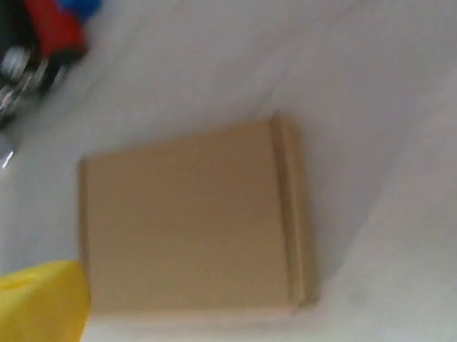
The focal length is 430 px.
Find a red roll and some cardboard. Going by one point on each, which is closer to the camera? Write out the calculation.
Red roll: at (60, 33), depth: about 43.7 cm
Cardboard: at (194, 222), depth: about 32.7 cm
Comparison: 32.7 < 43.7
Closer: cardboard
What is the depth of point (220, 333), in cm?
35.1
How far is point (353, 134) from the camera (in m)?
0.336
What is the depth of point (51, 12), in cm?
44.4
